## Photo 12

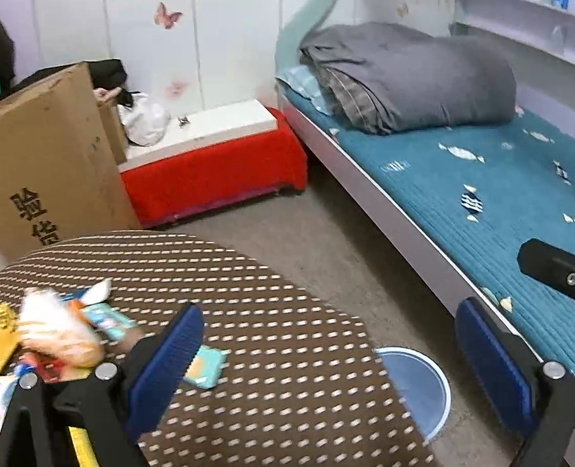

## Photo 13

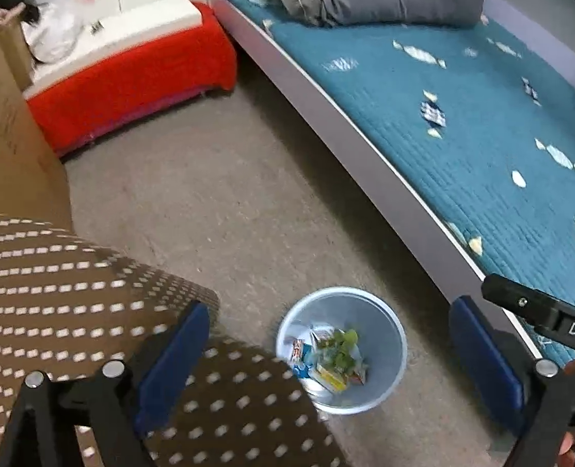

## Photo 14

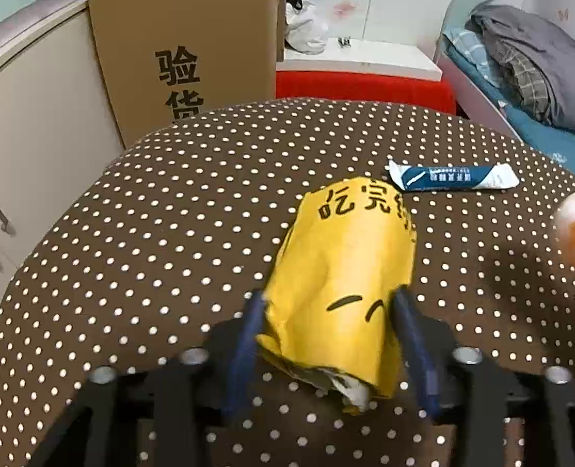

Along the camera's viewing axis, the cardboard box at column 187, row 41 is 24 inches out.
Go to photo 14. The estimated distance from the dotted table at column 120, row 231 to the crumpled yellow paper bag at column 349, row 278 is 6 inches.
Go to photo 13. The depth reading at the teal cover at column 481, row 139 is 24 inches.
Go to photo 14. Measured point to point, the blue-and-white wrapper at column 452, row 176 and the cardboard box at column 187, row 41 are 26 inches apart.
